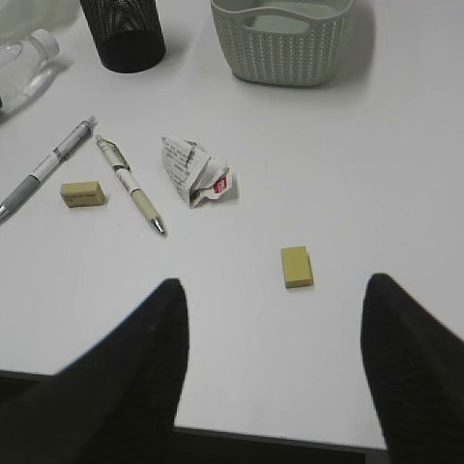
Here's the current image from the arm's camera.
fingertips to the silver pen at (29, 186) ... 40 centimetres
fingertip-nearest of the yellow eraser at (295, 258), the basket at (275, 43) ... the yellow eraser
